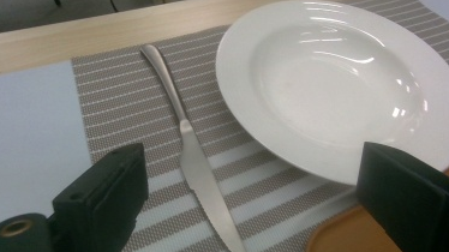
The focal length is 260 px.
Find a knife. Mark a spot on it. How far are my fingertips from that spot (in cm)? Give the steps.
Where the fingertips would meet: pixel (249, 156), depth ≈ 11.4 cm
Knife: pixel (204, 175), depth ≈ 19.7 cm
Ahead = object depth - fingertip depth = 19.7 - 11.4 = 8.3 cm
Right of the fingertips ≈ -2.6 cm
Down from the fingertips ≈ 2.0 cm
Total distance = sqrt(ahead^2 + right^2 + down^2) = sqrt(8.3^2 + (-2.6)^2 + 2.0^2) = 8.9 cm
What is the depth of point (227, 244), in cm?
17.2
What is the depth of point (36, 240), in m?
0.053
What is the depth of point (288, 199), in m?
0.193
